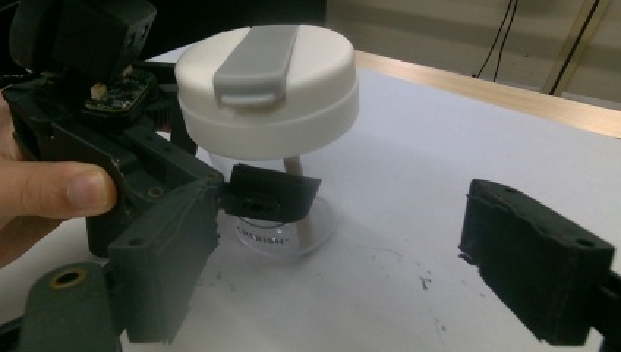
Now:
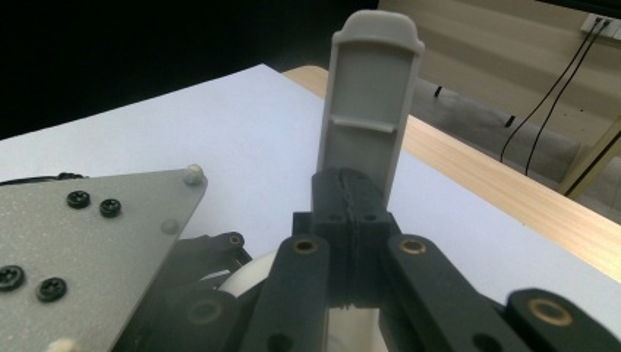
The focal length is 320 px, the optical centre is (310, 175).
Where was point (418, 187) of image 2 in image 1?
[364, 84]
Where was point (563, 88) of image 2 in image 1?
[504, 38]
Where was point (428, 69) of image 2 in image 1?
[384, 45]
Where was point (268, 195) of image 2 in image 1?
hidden
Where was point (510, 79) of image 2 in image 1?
[458, 40]
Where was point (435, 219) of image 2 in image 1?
[380, 100]
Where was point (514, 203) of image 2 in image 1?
[450, 91]
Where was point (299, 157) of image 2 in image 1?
hidden
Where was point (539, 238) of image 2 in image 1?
[465, 99]
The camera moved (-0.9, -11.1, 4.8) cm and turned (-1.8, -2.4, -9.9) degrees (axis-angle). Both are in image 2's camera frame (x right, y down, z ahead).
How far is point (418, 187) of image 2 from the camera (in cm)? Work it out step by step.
Match in image 1: (364, 84)
Lens distortion: small
Without the rotation = (364, 84) rotated by (1.8, 2.4, 9.9) degrees = (394, 84)
Parallax in y = 84 - 187 = -103 px
Pixels from centre = 84 - 175 = -91 px
Depth = (focal length × move down - pixels from centre × move ahead) / parallax = (320 × (-11.1) - (-91) × 4.8) / (-103) = (-3552 - (-436.8)) / (-103) = -3115.2 / (-103) = 30.2 cm
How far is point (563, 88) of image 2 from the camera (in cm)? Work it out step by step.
Match in image 1: (504, 38)
Lens distortion: small
Without the rotation = (504, 38) rotated by (1.8, 2.4, 9.9) degrees = (548, 60)
Parallax in y = 60 - 88 = -28 px
Pixels from centre = 60 - 175 = -115 px
Depth = (focal length × move down - pixels from centre × move ahead) / parallax = (320 × (-11.1) - (-115) × 4.8) / (-28) = (-3552 - (-552)) / (-28) = -3000 / (-28) = 107.1 cm
